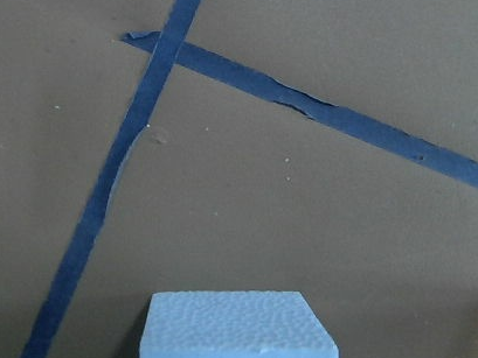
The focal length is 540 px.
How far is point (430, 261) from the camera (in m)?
0.221
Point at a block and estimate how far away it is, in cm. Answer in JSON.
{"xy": [215, 346], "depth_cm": 16.6}
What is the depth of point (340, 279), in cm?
22.1
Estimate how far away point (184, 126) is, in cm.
22.2
